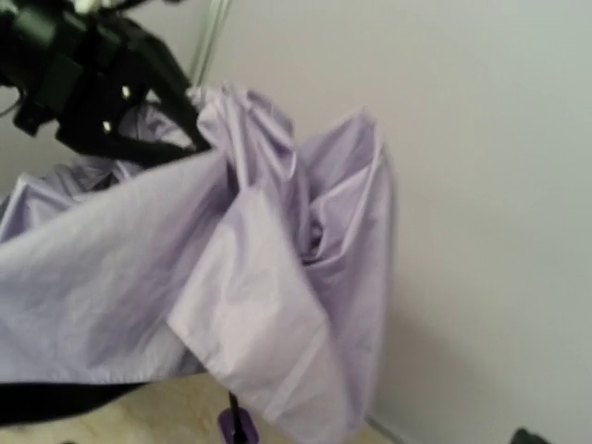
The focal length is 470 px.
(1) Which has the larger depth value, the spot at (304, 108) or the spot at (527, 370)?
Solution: The spot at (304, 108)
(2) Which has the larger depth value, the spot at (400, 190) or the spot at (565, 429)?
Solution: The spot at (400, 190)
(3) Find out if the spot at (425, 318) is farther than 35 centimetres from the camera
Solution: Yes
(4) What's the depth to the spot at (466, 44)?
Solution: About 58 centimetres
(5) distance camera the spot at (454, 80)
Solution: About 59 centimetres
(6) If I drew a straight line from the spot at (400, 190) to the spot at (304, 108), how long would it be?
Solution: About 22 centimetres
